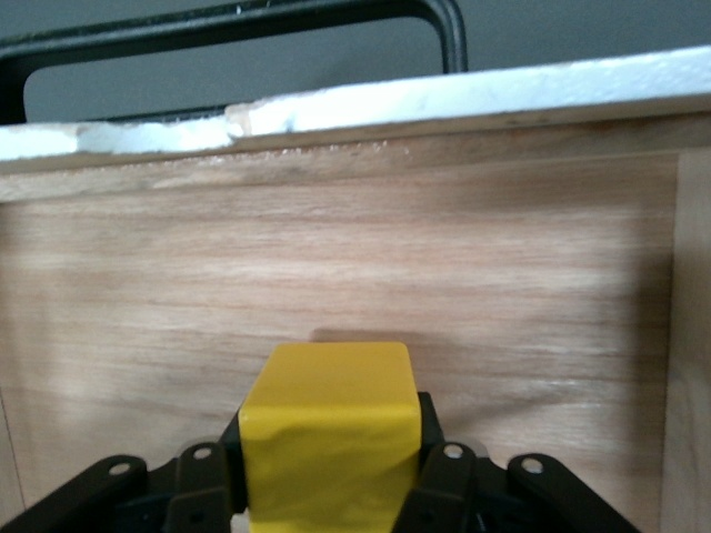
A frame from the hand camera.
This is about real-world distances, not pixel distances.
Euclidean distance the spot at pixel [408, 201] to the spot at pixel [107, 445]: 0.18m
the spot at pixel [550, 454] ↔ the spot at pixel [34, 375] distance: 0.23m
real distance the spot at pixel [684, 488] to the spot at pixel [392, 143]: 0.16m
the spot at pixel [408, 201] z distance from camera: 0.16m
